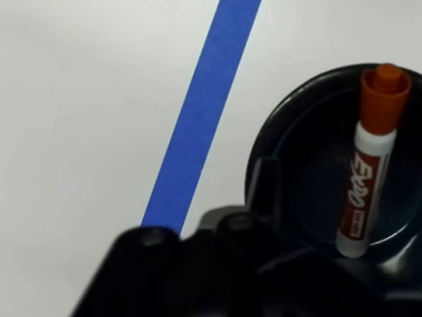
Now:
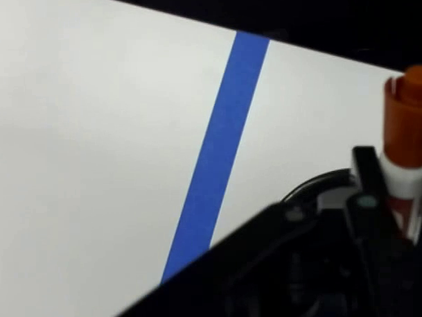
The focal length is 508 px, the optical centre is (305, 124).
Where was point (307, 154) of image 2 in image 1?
[320, 65]
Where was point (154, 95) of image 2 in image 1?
out of view
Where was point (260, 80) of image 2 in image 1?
out of view
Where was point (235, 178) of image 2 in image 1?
[239, 87]
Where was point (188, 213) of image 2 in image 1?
[185, 122]
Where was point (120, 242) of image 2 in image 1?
[111, 147]
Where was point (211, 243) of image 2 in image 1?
[208, 156]
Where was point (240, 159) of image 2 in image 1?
[245, 66]
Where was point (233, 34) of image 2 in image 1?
out of view
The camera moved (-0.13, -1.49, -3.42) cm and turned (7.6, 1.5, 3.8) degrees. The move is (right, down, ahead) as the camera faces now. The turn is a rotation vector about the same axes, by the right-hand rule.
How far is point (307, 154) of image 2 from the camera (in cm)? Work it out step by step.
Match in image 1: (320, 65)
Lens distortion: small
With the camera's turn undone = (320, 65) rotated by (-7.6, -1.5, -3.8) degrees = (305, 132)
Disparity in y = 132 - 154 = -22 px
Pixels from centre = 132 - 124 = 8 px
Depth = (focal length · move down - pixels from centre · move ahead) / disparity = (508 · (-1.49) - 8 · (-3.42)) / (-22) = (-756.92 - (-27.36)) / (-22) = -729.56 / (-22) = 33.2 cm
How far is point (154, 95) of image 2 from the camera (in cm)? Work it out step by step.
Match in image 1: out of view, so can't triangulate
Estimated depth ≈ 34.7 cm
